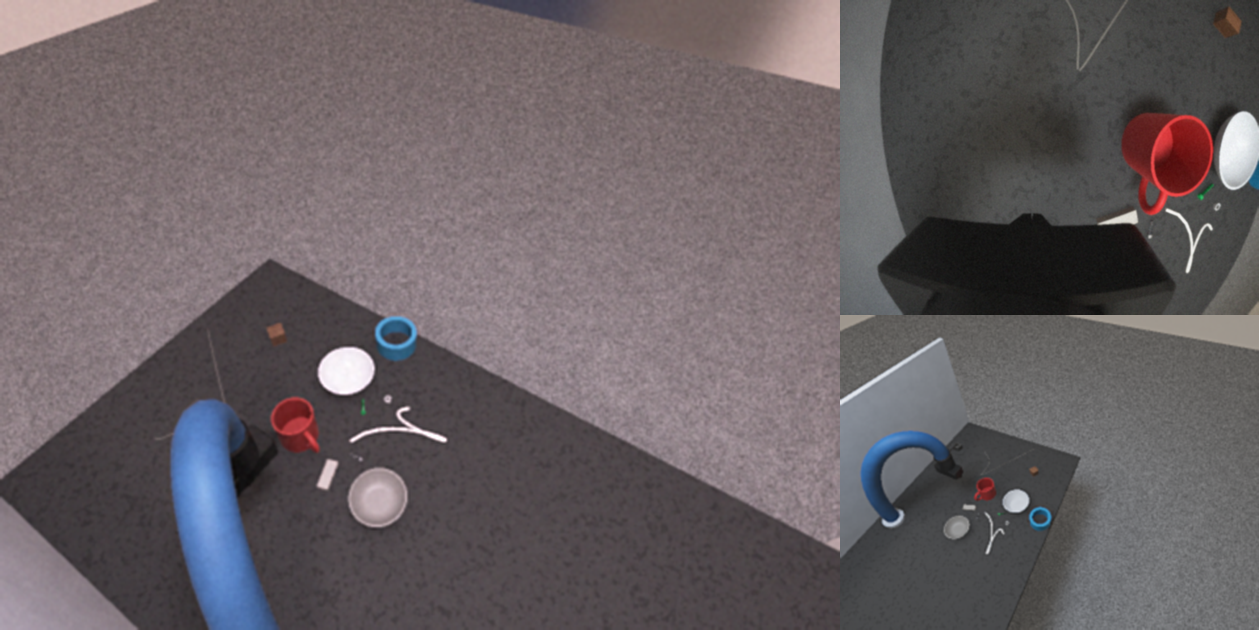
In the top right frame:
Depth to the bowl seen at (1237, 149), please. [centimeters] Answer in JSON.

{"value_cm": 23.3}

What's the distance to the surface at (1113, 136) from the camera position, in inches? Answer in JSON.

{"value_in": 9.4}

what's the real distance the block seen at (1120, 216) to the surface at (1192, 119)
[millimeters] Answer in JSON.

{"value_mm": 157}

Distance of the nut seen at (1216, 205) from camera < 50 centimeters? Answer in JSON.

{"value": true}

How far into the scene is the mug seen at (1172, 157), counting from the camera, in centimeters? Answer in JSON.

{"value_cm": 23.1}

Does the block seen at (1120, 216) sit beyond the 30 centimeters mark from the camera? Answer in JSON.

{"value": false}

